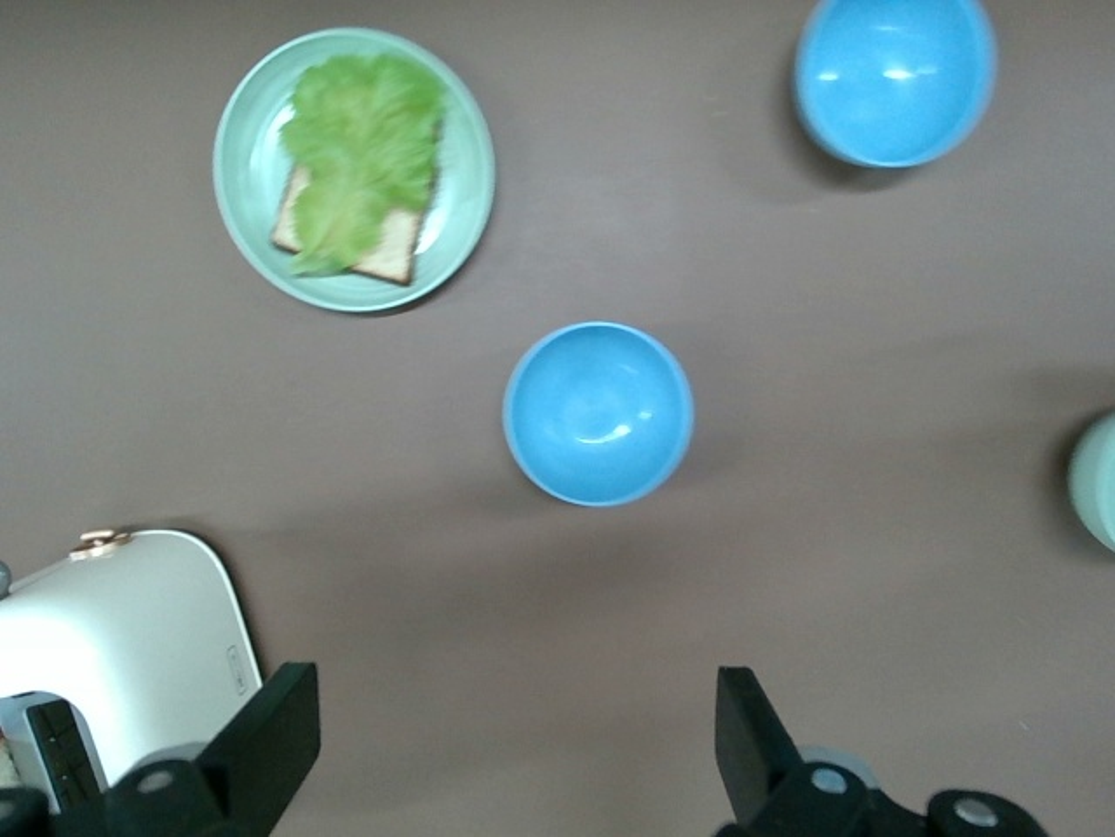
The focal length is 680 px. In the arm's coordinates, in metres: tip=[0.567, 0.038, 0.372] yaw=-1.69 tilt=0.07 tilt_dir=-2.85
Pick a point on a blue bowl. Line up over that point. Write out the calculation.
Blue bowl: pixel (598, 401)
Spot straight below the gripper: (536, 437)
Gap right in the picture ≈ 0.048 m
Gap up in the picture ≈ 0.024 m
Picture right, in the arm's axes = (cos(yaw), sin(yaw)) = (cos(-1.69), sin(-1.69)) = (-0.119, -0.993)
Picture up, in the arm's axes = (-sin(yaw), cos(yaw)) = (0.993, -0.119)
Move = gap right × picture right + gap up × picture up = 0.048 × (-0.119, -0.993) + 0.024 × (0.993, -0.119) = (0.018, -0.051) m
New position = tip + move = (0.567, 0.038) + (0.018, -0.051) = (0.585, -0.013) m
Distance to move = √(0.018² + (-0.051)²) = 0.054 m
Lined up before the move (within 0.02 m)? 0.054 ≥ 0.02, so no
